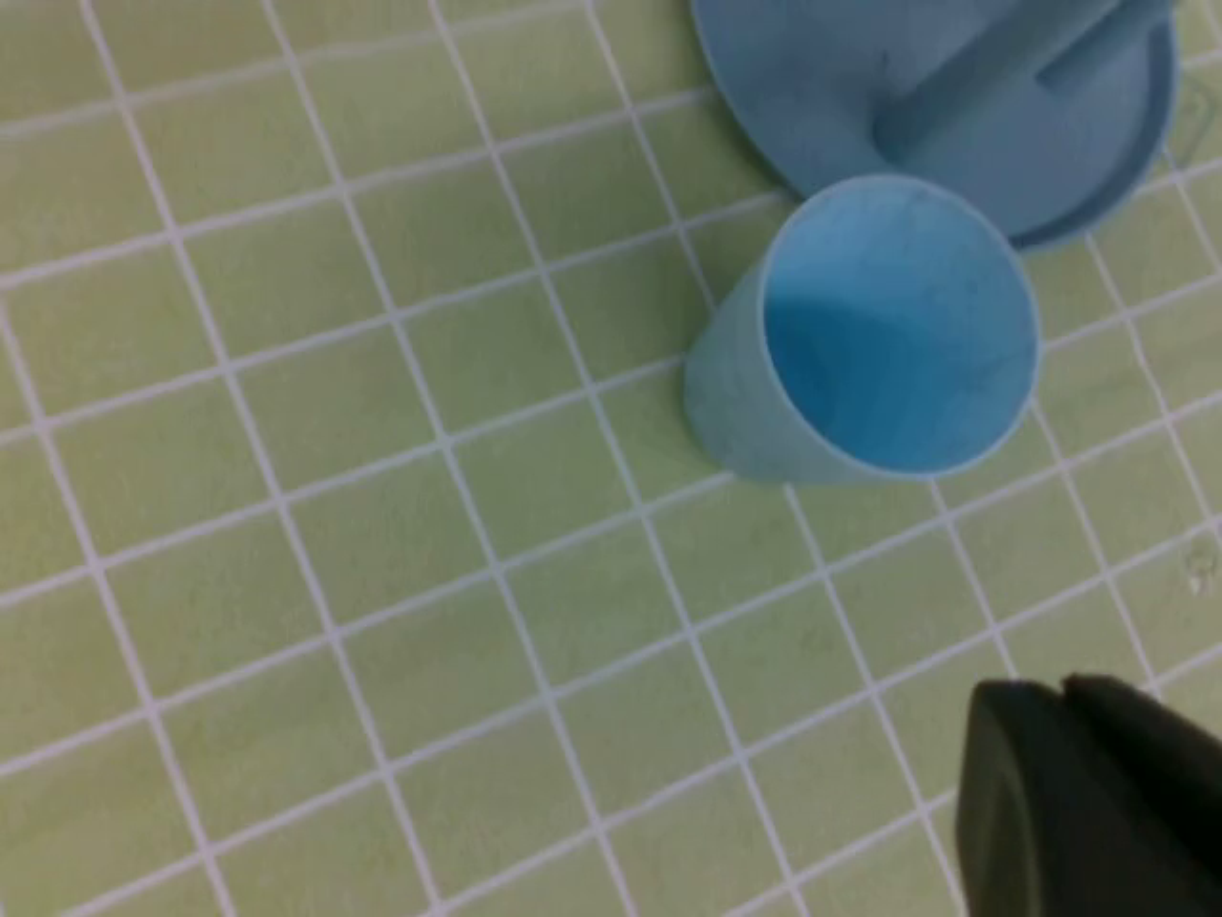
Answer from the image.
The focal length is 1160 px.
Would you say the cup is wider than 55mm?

yes

